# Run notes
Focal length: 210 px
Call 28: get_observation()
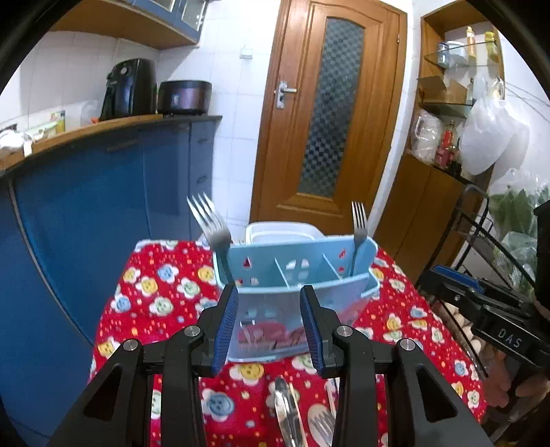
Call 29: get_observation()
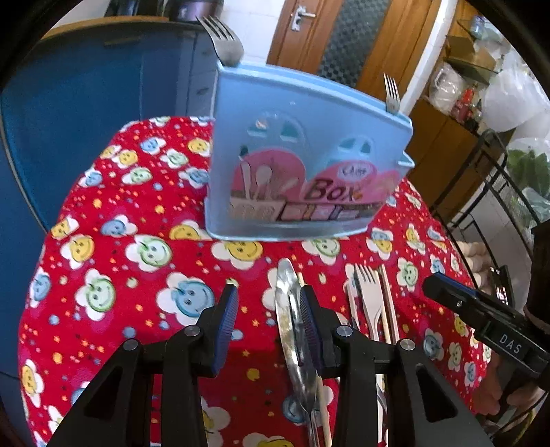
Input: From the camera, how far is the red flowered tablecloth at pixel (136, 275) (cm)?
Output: 13 centimeters
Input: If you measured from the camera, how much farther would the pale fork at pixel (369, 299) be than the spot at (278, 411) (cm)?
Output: 6 centimeters
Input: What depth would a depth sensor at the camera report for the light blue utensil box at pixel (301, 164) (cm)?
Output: 13 centimeters
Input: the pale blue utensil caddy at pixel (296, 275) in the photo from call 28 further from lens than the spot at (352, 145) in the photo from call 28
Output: No
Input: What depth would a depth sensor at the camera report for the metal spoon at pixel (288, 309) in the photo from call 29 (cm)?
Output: 15 centimeters
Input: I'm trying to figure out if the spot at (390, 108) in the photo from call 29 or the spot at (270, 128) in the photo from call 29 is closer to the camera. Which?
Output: The spot at (270, 128) in the photo from call 29
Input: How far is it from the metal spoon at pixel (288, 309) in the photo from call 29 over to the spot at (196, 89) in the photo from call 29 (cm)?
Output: 114 centimeters
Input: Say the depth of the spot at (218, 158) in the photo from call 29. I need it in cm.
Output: 13 centimeters
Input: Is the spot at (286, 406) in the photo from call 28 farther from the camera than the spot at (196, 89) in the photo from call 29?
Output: No
